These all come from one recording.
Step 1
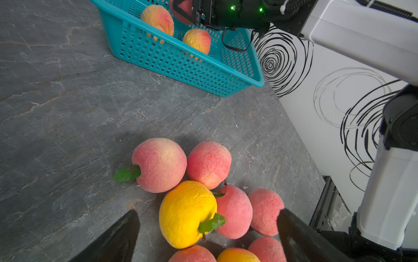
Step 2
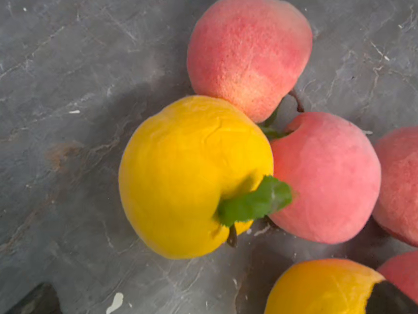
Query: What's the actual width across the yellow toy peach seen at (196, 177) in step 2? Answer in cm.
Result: Around 7.5 centimetres across.
